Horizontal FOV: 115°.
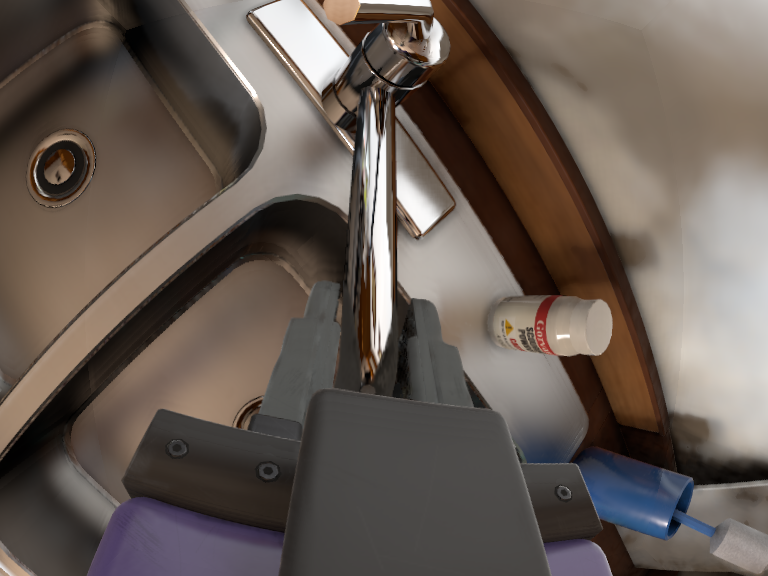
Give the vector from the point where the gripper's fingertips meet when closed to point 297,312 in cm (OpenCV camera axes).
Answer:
(-9.0, 1.4, 25.7)

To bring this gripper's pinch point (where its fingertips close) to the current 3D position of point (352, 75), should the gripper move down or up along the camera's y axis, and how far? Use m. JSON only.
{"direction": "up", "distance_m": 0.138}

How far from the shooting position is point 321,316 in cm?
12.6

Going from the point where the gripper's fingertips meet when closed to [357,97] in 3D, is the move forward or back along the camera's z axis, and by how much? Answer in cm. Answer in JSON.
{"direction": "forward", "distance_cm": 5.4}

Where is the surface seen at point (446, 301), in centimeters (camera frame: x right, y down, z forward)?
(4.9, 1.1, 29.5)

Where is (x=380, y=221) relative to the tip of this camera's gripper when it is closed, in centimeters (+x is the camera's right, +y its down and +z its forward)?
(0.5, -4.0, -0.3)

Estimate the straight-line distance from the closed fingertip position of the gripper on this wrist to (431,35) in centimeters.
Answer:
14.4

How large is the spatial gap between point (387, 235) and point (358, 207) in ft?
0.061

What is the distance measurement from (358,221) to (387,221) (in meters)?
0.012

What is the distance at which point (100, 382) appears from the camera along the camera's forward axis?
0.983 feet

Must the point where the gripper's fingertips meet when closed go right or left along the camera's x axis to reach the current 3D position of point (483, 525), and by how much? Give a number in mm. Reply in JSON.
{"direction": "right", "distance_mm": 18}

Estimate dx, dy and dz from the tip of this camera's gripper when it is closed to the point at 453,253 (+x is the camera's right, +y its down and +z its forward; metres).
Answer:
(0.061, -0.040, 0.141)

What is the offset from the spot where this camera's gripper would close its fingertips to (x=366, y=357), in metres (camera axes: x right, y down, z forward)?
(0.000, 0.011, -0.029)

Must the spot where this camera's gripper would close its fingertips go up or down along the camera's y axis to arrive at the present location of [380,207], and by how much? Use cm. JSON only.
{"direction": "up", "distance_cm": 4.7}

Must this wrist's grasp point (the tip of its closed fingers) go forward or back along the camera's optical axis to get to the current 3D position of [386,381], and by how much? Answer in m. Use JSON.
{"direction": "back", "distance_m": 0.028}

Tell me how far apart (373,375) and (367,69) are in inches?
6.38

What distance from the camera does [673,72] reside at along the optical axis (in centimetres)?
16.2

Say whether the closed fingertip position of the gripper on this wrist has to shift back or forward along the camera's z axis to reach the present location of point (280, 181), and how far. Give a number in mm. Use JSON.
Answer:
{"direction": "forward", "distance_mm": 81}

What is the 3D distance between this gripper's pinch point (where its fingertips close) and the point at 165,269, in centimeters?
13.7

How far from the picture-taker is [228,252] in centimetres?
29.4
